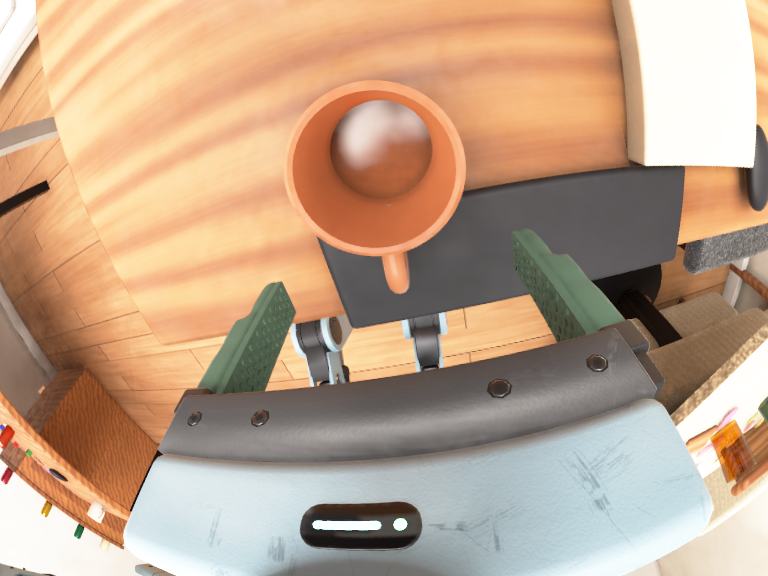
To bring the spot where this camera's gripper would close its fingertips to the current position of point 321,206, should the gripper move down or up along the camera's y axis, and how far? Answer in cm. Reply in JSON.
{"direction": "up", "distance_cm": 3.3}

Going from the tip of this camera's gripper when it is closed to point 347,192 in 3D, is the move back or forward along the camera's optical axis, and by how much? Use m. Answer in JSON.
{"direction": "forward", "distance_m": 0.043}

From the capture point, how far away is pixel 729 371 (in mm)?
336

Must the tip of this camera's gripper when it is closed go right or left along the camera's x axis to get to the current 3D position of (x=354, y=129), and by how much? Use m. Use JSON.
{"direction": "left", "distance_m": 0.024}

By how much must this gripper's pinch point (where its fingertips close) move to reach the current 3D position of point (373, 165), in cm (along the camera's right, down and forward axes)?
(-1.3, -7.0, 4.3)

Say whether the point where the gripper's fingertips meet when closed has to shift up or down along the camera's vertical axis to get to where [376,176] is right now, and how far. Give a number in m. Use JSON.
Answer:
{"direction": "up", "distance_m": 0.064}

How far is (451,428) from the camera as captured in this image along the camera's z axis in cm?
5.2

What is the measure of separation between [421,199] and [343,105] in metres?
0.066

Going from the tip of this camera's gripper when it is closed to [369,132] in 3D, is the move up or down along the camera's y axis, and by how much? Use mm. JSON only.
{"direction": "up", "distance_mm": 89}

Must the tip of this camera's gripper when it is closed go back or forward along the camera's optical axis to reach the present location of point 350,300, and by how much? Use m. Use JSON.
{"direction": "forward", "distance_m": 0.090}

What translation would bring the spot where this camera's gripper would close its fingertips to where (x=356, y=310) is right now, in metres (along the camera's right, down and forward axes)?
(-0.027, 0.024, 0.095)

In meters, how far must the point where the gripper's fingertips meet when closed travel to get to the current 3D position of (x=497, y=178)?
0.109

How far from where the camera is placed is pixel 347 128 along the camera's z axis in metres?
0.183

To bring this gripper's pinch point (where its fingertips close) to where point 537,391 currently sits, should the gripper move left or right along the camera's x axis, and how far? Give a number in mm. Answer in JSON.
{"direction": "right", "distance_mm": 22}

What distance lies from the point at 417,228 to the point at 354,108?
0.092 m

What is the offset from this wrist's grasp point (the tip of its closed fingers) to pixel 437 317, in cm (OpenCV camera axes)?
(9.6, 6.3, 46.1)

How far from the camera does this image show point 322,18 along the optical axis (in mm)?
150

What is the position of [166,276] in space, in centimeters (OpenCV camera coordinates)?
(-19.7, -1.0, 25.1)

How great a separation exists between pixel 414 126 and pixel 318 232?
0.318ft

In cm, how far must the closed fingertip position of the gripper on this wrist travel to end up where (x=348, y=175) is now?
8.5
